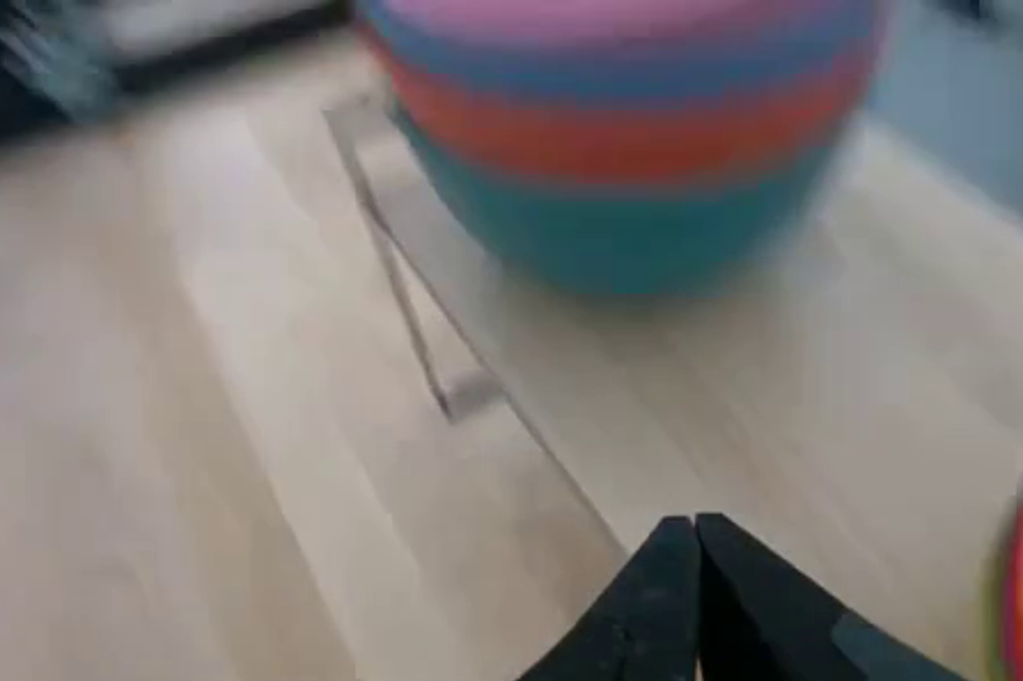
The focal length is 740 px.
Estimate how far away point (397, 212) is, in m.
0.276
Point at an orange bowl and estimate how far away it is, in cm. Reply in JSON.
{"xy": [732, 136], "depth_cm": 17.7}
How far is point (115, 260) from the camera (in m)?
0.483
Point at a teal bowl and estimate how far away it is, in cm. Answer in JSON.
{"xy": [604, 239], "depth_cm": 20.7}
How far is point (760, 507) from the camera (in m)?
0.203
